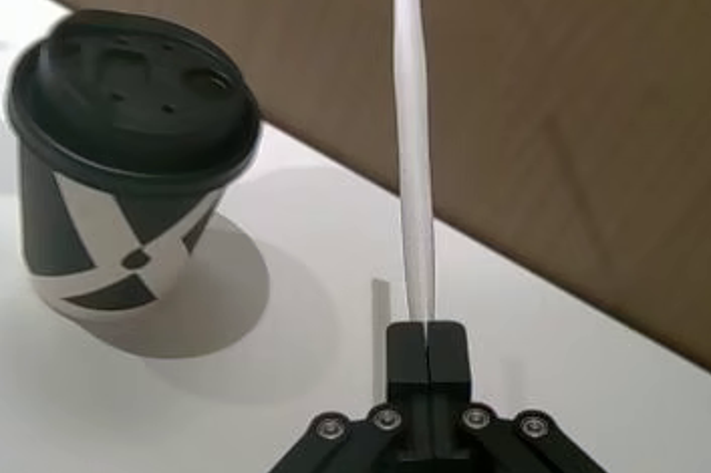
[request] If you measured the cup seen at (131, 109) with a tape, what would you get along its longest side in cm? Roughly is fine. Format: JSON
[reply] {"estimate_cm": 12}
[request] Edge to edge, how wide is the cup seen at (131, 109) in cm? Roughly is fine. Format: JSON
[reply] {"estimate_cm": 8}
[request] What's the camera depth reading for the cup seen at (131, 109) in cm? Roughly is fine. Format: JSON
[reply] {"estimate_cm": 26}
